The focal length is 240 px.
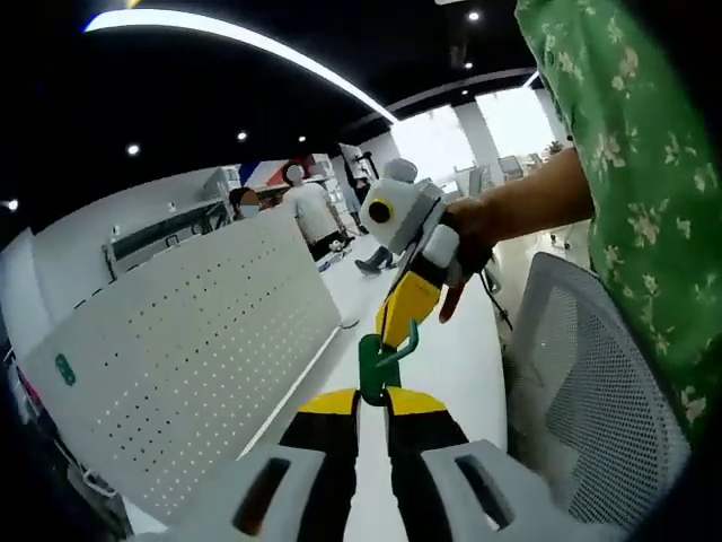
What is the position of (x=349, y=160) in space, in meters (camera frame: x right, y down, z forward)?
(-0.162, -1.019, 1.932)

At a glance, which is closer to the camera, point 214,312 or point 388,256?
point 214,312

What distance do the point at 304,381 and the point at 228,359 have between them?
191 mm

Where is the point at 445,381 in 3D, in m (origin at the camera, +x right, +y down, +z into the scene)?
(0.125, 0.168, 0.343)

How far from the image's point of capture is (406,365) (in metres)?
0.42

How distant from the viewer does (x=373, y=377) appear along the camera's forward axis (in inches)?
4.72

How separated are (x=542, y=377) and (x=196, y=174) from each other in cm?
383.3

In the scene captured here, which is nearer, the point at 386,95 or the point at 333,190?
the point at 386,95

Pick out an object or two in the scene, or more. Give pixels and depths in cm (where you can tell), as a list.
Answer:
- pegboard mounting plate (192, 373): 28.9 cm
- green hook assembly (382, 359)

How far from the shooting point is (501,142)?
13.638 ft

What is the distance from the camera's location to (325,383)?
45.9 centimetres

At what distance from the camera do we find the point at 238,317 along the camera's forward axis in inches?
15.85

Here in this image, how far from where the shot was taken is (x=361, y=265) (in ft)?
3.19

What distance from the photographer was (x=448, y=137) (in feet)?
15.21

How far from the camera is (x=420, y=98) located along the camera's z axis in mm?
3876

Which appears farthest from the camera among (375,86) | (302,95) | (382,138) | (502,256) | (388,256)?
(382,138)

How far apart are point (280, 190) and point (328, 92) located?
1814 millimetres

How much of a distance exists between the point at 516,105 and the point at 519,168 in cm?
178.2
